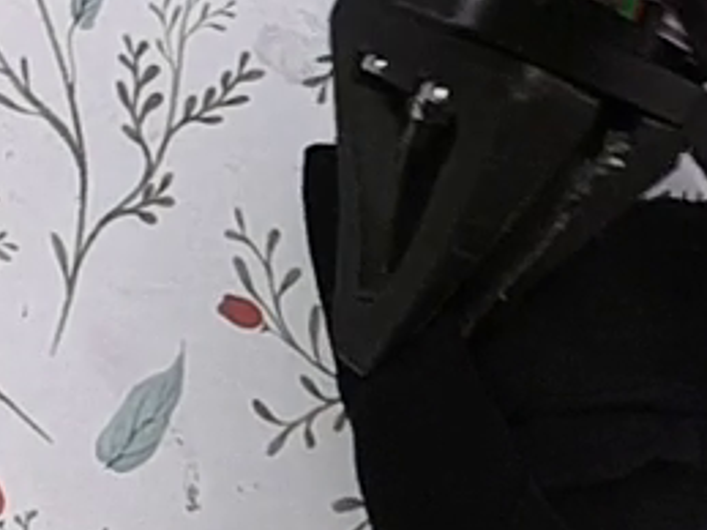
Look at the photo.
Prompt: Distance of the black underwear at [623, 427] from the lens?
Response: 0.209 m

Prompt: how far away is the point at [634, 47] from the point at [328, 520]
Response: 0.121 m

Prompt: how far is the point at [282, 211] from the point at [1, 457] in real life
Response: 0.088 m

Prompt: In this picture, how far from the camera is the point at [634, 47]?
Response: 0.155 m

Prompt: Tell me the distance between the black underwear at [623, 427] and the point at [331, 217].
Response: 0.086 m

Prompt: Is the distance from the camera to the point at [126, 124] greater than the distance to the point at [1, 457]? (yes/no)
Response: yes

Prompt: Identify the one closer to the camera: the point at [282, 211] or the point at [80, 408].
Response: the point at [80, 408]

Prompt: Estimate how far the point at [126, 124] lies from the point at [80, 408] in the physical scene.
Response: 0.068 m

